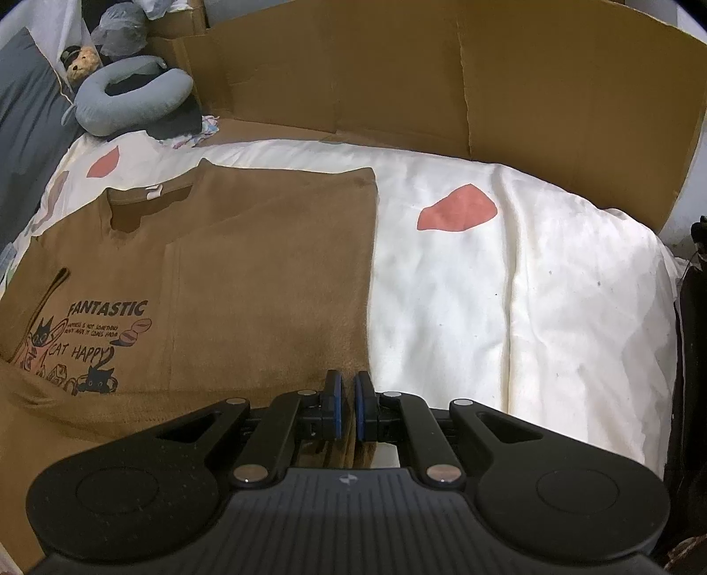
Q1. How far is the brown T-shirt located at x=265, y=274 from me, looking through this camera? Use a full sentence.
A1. From the viewpoint of this photo, the brown T-shirt located at x=265, y=274 is 228 mm away.

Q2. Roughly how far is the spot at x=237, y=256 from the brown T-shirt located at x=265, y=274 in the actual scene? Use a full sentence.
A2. The spot at x=237, y=256 and the brown T-shirt located at x=265, y=274 sit about 36 mm from each other.

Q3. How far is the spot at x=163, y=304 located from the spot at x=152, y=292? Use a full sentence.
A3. Taking depth into account, the spot at x=163, y=304 and the spot at x=152, y=292 are 28 mm apart.

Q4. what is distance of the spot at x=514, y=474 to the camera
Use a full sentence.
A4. The camera sees the spot at x=514, y=474 at a depth of 52 mm.

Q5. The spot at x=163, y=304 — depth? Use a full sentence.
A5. The spot at x=163, y=304 sits 228 mm from the camera.

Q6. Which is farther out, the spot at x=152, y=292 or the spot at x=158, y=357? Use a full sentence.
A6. Checking the spot at x=152, y=292 against the spot at x=158, y=357, the farther from the camera turns out to be the spot at x=152, y=292.

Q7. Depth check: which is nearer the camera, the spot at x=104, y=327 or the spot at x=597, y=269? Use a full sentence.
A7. Checking the spot at x=104, y=327 against the spot at x=597, y=269, the one with less depth is the spot at x=597, y=269.

